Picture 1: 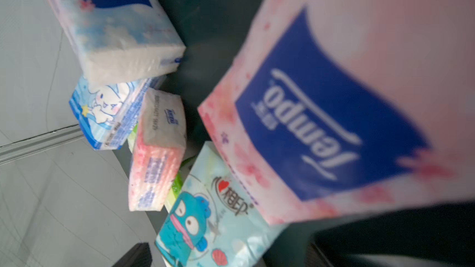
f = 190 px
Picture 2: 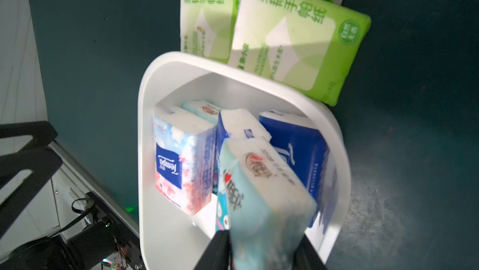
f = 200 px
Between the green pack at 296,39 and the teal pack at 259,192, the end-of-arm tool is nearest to the teal pack.
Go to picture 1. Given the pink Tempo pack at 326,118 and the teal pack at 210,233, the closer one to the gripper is the teal pack.
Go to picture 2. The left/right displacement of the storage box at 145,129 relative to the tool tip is 96 millimetres to the left.
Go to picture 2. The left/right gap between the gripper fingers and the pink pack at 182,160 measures 61 millimetres to the left.
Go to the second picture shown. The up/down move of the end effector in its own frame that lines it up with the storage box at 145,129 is 14 millimetres up.
